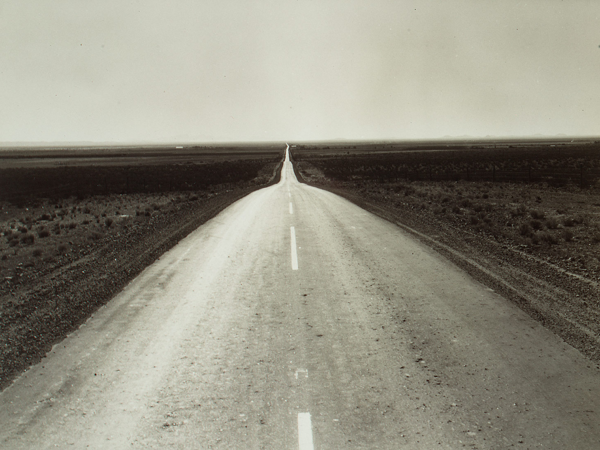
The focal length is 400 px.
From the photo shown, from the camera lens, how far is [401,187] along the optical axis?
2680cm

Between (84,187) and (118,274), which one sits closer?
(118,274)

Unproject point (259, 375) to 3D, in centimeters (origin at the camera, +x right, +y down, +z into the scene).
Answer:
(-42, 156, 418)

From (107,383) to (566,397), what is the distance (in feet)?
14.7

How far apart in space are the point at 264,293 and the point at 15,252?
381 inches

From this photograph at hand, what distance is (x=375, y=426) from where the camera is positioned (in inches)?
134

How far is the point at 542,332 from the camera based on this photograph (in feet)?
17.0

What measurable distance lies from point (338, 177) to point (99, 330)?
116 ft

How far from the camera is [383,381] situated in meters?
4.08

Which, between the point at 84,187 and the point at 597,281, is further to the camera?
the point at 84,187

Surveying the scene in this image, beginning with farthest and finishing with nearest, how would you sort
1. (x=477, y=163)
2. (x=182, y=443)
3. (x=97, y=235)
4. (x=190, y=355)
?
1. (x=477, y=163)
2. (x=97, y=235)
3. (x=190, y=355)
4. (x=182, y=443)

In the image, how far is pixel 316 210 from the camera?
52.7 ft

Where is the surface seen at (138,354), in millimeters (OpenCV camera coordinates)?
(-1868, 1500, 4667)

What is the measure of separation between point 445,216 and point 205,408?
13312 mm

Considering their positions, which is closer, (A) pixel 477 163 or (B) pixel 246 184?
(B) pixel 246 184

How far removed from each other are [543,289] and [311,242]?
5334 millimetres

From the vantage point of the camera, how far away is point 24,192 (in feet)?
101

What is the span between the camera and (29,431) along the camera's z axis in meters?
3.38

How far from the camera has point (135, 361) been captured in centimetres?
452

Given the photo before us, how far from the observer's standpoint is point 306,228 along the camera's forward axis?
12.3 metres

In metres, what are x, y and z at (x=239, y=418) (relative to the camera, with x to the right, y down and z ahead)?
(-0.53, 1.68, 3.50)

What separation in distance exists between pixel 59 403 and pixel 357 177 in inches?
1413

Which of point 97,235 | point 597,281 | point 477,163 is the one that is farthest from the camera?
point 477,163
